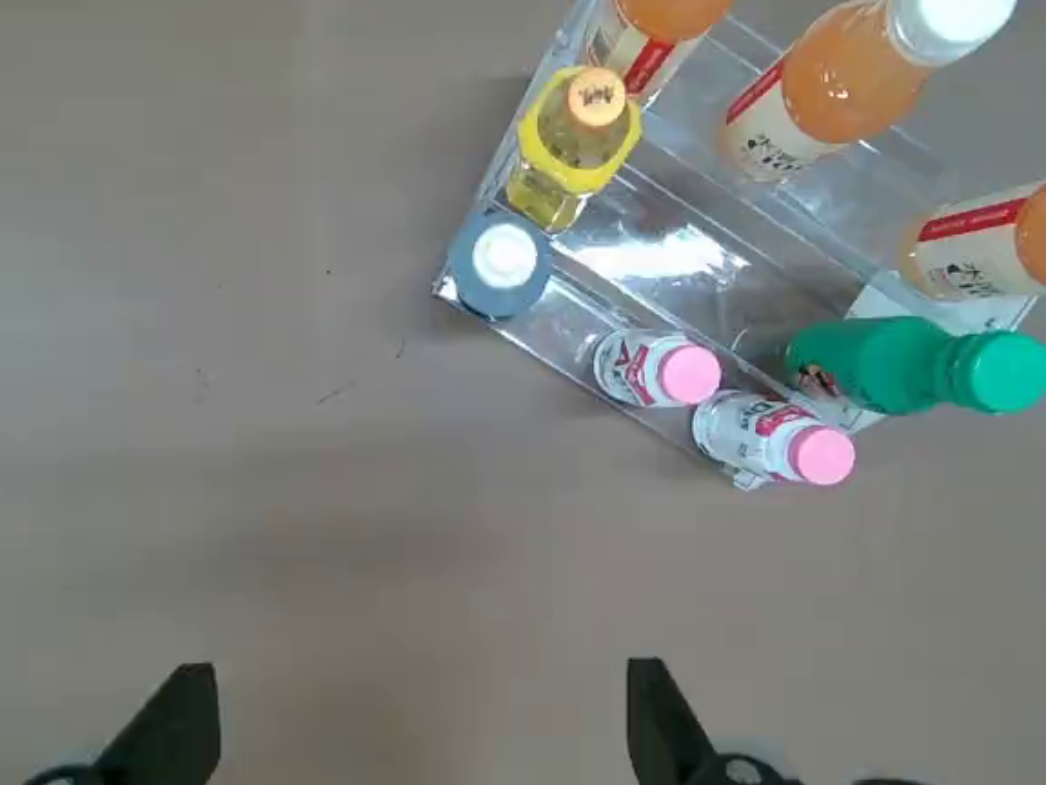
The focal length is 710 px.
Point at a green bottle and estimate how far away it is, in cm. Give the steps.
Position in the image: (897, 366)
Edges: (916, 318), (916, 411)
Apparent size = 411 - 318 = 93 px
Physical size ≈ 5.9 cm
Distance = focal length * physical size / apparent size = 710 * 5.9 / 93 = 45.0 cm
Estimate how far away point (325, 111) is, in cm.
63.4
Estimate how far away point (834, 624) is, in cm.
69.0
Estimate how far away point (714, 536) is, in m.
0.68
